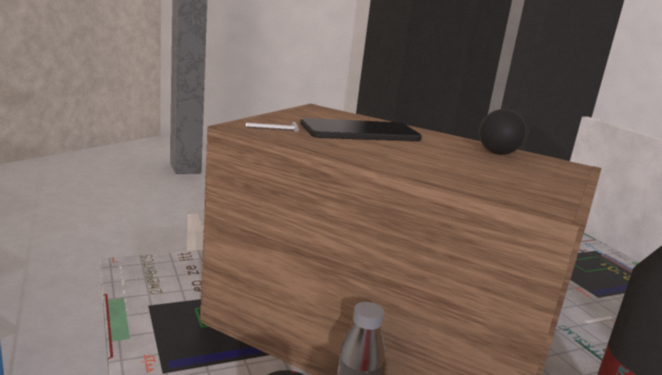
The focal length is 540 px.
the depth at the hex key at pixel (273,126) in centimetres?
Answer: 66.7 cm
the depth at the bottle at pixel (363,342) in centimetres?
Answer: 54.1 cm
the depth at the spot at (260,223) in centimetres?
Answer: 64.1 cm
